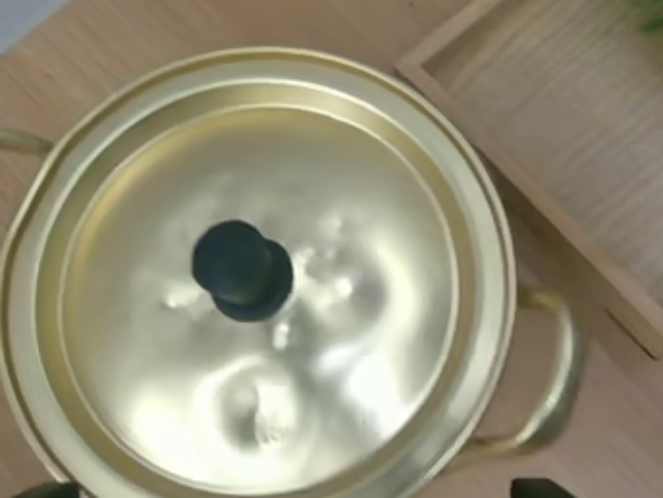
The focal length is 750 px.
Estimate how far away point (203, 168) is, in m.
0.257
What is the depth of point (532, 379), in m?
0.304
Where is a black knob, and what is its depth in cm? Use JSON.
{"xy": [243, 269], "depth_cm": 21.6}
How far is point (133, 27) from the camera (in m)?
0.355
